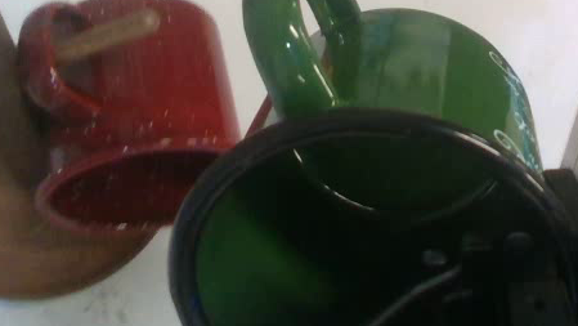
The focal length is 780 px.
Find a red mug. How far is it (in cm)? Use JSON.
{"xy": [144, 115], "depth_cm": 33.1}
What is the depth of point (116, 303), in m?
0.41
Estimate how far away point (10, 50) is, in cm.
30.7
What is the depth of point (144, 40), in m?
0.35
